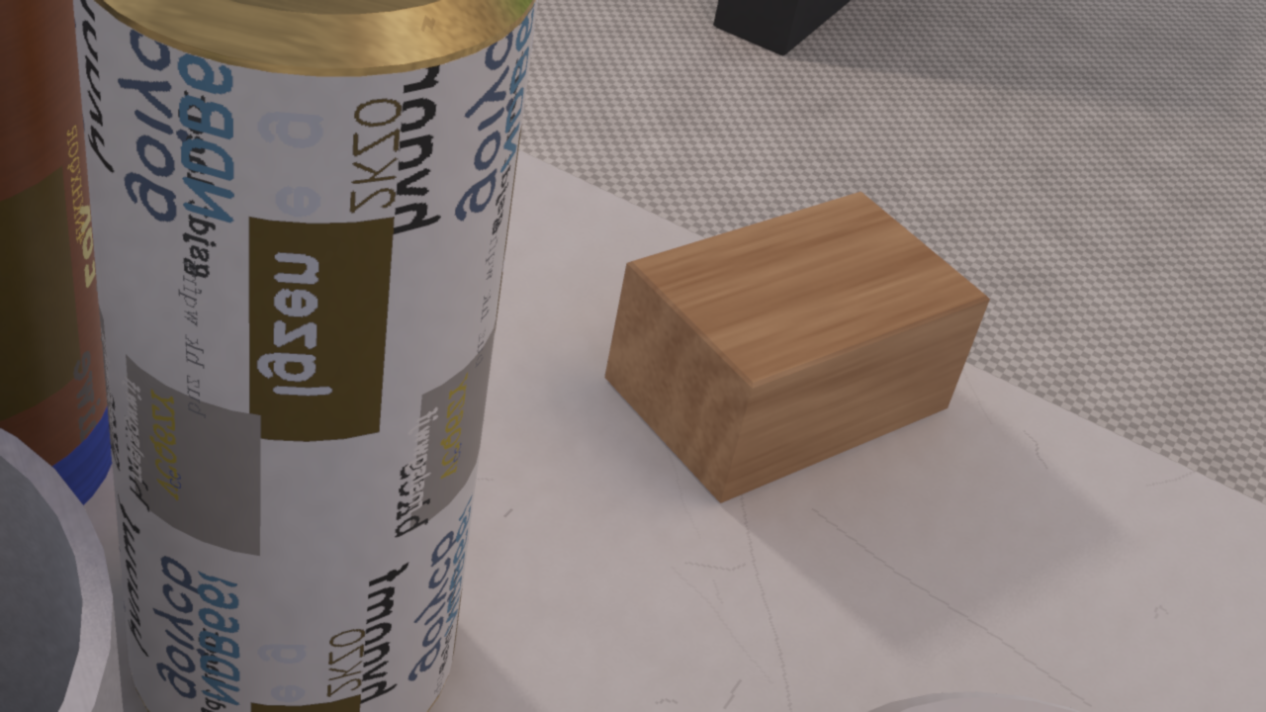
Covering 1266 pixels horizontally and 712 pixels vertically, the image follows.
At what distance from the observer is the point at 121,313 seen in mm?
193

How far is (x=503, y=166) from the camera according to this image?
19.0cm

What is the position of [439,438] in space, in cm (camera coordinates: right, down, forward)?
(-2.6, 1.1, 20.9)

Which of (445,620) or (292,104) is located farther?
(445,620)

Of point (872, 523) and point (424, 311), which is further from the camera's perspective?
point (872, 523)

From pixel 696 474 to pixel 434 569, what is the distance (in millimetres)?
92

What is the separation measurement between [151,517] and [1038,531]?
180 mm

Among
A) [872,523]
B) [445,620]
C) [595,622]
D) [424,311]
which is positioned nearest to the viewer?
[424,311]

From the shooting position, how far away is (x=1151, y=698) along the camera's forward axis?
11.28 inches

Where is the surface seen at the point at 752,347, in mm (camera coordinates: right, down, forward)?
(22, -2, 294)

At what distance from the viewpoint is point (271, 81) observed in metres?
0.162

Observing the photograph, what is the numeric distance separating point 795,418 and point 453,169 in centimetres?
13.9

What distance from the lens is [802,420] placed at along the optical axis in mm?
305

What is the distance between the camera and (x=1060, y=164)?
178.1 cm

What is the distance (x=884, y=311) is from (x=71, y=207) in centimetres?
15.3

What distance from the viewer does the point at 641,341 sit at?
1.028 feet

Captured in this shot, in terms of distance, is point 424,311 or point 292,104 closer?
point 292,104

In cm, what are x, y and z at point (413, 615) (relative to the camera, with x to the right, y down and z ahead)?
(-3.2, 3.8, 23.1)

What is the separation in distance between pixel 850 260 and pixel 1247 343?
1377 millimetres

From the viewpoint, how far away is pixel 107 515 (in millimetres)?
281

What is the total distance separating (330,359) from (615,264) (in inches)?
6.97

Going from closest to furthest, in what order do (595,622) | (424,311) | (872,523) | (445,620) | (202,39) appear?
(202,39), (424,311), (445,620), (595,622), (872,523)

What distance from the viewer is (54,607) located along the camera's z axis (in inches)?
7.37
